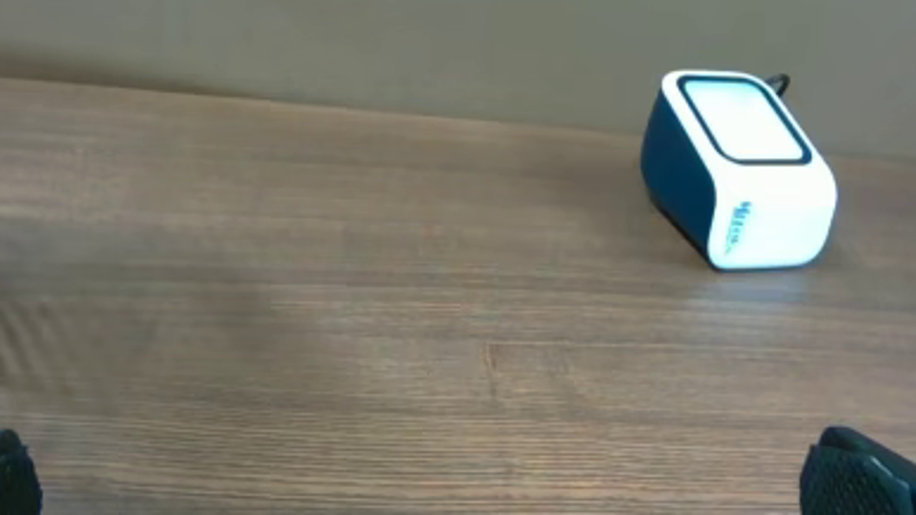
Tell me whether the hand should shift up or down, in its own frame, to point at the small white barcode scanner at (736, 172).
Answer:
down
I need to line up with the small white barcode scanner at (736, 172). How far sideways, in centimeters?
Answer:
18.5 to the right
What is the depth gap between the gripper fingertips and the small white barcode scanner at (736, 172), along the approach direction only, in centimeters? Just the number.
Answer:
34.7
